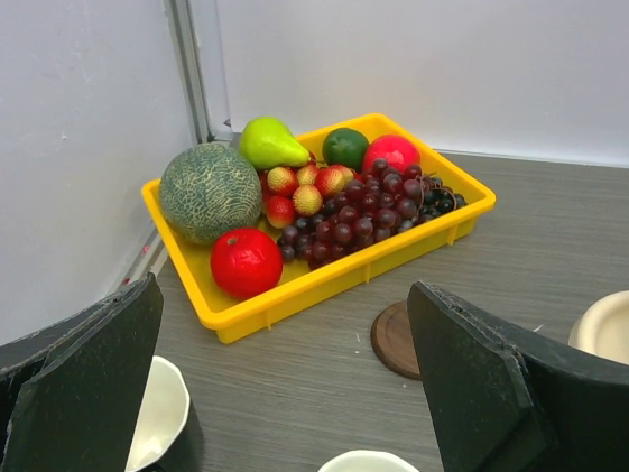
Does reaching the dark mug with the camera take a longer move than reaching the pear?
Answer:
no
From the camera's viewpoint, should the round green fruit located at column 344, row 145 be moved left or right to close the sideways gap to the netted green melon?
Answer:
left
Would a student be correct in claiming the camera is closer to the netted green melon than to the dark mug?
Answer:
no
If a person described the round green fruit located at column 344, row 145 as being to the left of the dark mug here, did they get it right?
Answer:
no
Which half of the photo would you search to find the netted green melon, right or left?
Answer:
left
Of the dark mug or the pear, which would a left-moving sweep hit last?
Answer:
the dark mug
